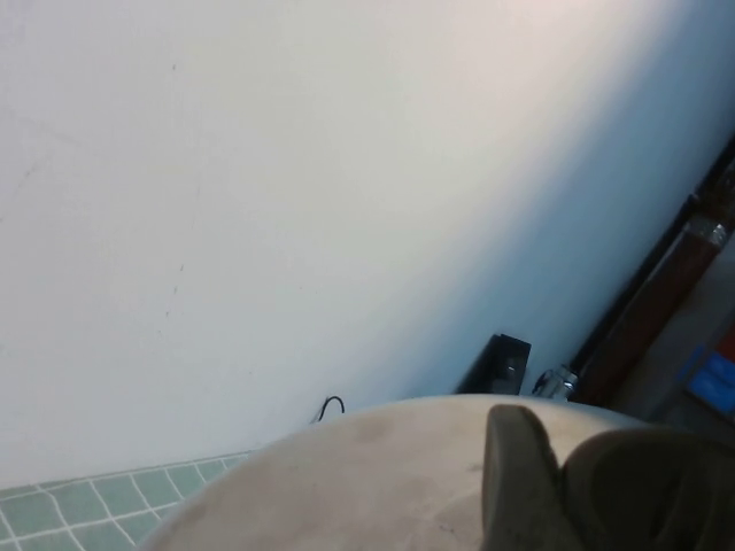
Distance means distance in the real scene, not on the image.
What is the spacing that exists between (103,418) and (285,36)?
36.9 cm

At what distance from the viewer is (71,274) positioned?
0.481 meters

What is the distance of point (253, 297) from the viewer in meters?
0.681

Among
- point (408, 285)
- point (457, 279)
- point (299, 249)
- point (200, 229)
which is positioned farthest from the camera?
point (457, 279)

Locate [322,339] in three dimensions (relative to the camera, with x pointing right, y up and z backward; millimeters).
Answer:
(-52, -68, -875)

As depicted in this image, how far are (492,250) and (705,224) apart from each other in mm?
1861

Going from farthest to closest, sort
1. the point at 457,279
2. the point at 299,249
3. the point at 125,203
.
1. the point at 457,279
2. the point at 299,249
3. the point at 125,203

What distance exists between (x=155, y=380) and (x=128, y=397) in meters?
0.029

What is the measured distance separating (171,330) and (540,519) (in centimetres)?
56.8

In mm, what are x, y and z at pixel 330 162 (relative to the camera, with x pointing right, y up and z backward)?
(-30, 111, -625)

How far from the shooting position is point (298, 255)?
27.24 inches

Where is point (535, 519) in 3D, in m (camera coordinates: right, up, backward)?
(0.019, -0.026, -0.078)

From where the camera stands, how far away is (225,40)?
44.7 cm

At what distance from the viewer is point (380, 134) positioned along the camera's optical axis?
0.660 metres

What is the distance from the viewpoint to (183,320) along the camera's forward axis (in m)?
0.617

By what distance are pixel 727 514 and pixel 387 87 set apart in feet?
1.797

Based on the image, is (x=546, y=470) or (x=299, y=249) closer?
(x=546, y=470)

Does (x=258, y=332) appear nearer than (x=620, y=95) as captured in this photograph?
Yes

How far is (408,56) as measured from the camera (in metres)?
0.611

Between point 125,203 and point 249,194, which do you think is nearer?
point 125,203

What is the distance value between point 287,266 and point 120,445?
237mm

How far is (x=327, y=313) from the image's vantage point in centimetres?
83.7

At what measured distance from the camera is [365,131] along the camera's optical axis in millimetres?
637
